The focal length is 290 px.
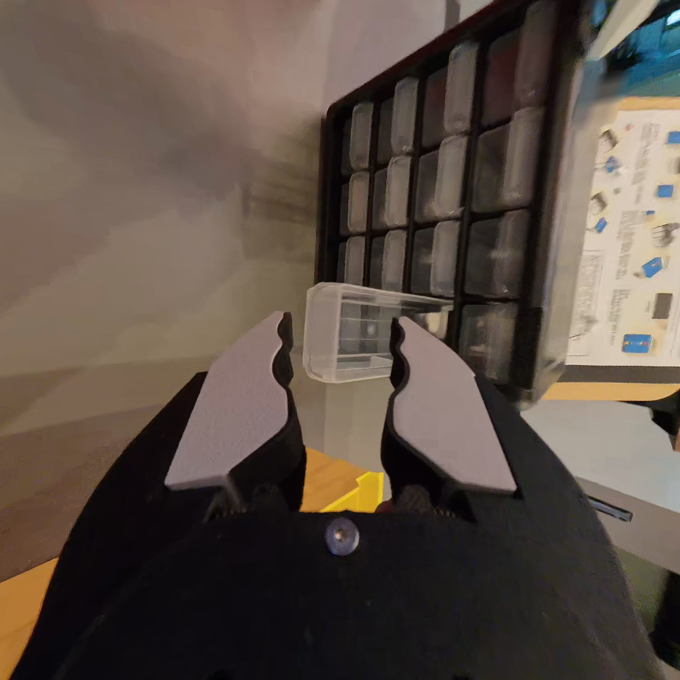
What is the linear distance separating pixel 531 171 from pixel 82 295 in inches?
11.57

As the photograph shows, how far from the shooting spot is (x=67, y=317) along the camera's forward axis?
0.589 feet

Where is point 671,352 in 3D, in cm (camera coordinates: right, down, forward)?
(40.9, 1.6, 35.2)

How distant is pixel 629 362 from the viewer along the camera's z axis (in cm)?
35.4

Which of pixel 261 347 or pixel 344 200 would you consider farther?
pixel 344 200

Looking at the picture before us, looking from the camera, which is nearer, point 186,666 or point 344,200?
point 186,666

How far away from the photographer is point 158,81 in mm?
198

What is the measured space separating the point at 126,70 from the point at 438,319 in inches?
10.69

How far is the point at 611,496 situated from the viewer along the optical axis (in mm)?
4192

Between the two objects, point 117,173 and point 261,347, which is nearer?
point 261,347

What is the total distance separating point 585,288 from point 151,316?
0.452m

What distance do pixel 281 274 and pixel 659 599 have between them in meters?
7.733

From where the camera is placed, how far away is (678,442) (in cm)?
112.6

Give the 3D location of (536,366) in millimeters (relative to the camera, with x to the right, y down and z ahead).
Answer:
(121, 16, 176)

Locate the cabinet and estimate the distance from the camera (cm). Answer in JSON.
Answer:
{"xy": [434, 191], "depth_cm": 22.7}

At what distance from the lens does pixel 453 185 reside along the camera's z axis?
0.210 meters

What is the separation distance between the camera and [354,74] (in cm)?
32.2

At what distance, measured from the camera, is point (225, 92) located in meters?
0.229
